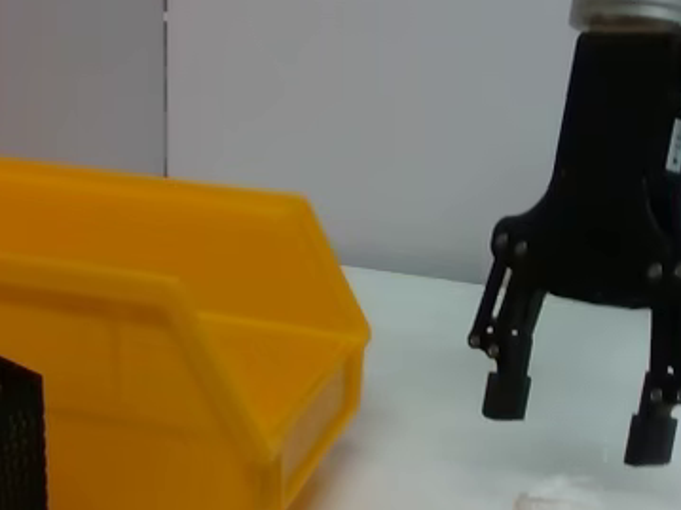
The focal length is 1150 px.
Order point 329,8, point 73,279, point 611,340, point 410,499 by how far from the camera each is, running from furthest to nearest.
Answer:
point 329,8, point 611,340, point 410,499, point 73,279

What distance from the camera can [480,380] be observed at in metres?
0.636

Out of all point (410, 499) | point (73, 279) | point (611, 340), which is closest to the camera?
point (73, 279)

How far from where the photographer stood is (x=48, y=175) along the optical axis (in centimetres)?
54.2

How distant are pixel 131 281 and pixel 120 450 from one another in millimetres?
70

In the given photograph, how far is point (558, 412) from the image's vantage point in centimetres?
59.8

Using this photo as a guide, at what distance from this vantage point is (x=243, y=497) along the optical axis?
0.418 m

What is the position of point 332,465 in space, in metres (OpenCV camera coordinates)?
(-0.004, 0.097, 0.529)

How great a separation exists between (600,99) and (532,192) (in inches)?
16.23

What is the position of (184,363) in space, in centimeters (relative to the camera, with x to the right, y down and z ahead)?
(-5.4, 3.8, 40.5)

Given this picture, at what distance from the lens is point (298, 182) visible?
0.853 metres

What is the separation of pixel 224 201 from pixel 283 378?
0.084m

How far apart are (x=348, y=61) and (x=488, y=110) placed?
10.5 centimetres

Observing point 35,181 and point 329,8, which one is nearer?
point 35,181

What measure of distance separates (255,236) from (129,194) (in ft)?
0.200

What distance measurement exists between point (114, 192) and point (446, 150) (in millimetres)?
341

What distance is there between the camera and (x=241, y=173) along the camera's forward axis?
86.1cm

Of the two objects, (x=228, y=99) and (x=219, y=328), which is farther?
(x=228, y=99)

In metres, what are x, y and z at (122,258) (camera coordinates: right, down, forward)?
(-0.100, 0.002, 0.539)

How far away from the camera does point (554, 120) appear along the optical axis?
2.617ft

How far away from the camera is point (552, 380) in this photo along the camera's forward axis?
64.1cm

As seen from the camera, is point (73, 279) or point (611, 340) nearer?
point (73, 279)

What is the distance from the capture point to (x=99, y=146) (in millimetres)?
772
